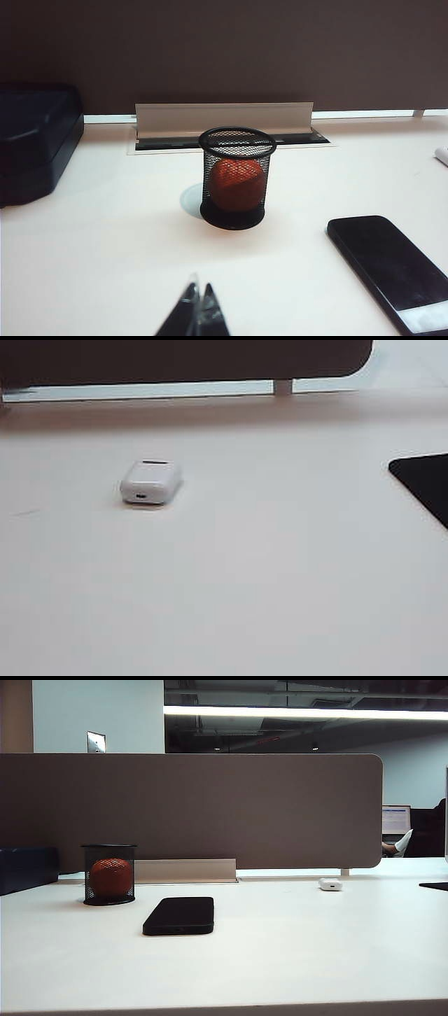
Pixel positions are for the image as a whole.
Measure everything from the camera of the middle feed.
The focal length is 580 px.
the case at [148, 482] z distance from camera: 47.2 centimeters
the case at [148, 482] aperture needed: 5.3 centimeters
